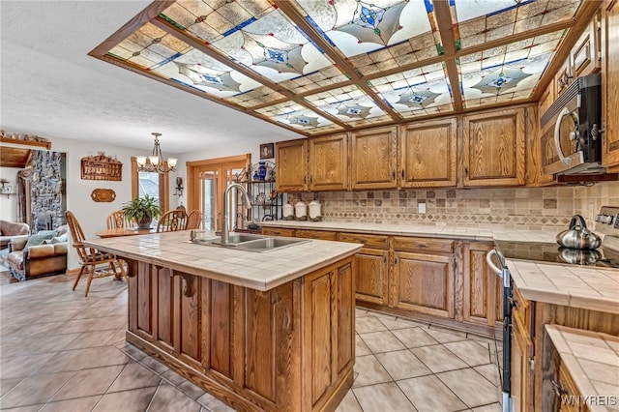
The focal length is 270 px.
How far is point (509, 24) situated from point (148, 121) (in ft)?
12.3

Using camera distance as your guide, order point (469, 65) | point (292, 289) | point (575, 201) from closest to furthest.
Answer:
point (292, 289) < point (469, 65) < point (575, 201)

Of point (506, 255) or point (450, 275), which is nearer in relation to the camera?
point (506, 255)

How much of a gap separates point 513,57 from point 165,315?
2980mm

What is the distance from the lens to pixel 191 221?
13.5 ft

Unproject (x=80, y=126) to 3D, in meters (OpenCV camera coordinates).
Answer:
(-3.13, -1.09, 3.72)

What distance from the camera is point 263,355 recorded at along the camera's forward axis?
4.66ft

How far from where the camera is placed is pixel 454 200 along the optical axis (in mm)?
3062

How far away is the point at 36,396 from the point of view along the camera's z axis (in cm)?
167

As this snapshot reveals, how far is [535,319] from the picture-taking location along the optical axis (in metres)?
0.97

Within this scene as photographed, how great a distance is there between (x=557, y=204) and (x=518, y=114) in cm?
92

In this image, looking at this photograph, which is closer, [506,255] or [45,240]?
[506,255]

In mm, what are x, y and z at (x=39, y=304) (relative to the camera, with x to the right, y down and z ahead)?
(-3150, 1144, 3166)

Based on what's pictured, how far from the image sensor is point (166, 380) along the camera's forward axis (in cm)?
181

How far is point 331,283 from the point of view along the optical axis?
5.08 feet

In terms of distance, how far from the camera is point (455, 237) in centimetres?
245

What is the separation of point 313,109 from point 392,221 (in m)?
1.67

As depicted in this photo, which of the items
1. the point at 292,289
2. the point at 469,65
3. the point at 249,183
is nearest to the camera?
the point at 292,289

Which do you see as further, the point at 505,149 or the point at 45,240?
the point at 45,240

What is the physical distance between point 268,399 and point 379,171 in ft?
8.25

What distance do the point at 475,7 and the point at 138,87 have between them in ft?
8.40

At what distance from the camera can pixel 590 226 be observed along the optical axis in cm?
211

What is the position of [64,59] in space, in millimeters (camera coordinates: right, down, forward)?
(-1688, -1009, 1871)
